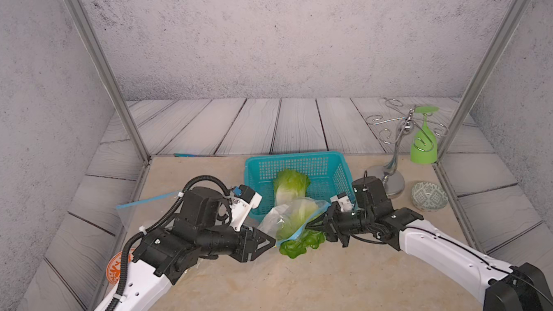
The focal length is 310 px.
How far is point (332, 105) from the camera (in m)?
1.104
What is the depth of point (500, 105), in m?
0.936
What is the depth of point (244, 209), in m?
0.632
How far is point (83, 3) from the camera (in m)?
0.845
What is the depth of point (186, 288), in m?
0.900
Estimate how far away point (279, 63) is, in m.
0.986
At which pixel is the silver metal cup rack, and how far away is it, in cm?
(399, 116), 93.2 cm
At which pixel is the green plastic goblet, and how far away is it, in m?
(424, 146), 0.868 m
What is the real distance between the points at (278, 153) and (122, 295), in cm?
90.2
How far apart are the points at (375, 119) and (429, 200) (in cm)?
36.0
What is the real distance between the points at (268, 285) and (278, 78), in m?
0.654
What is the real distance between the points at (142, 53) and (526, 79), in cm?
109.8
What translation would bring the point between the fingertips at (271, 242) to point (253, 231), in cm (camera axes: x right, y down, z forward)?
-3.5, -3.5, -6.7
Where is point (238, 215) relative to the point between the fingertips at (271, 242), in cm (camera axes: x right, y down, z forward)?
-6.6, -6.7, -6.2
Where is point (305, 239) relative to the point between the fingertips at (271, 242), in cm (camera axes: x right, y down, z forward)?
8.5, 1.0, 8.3
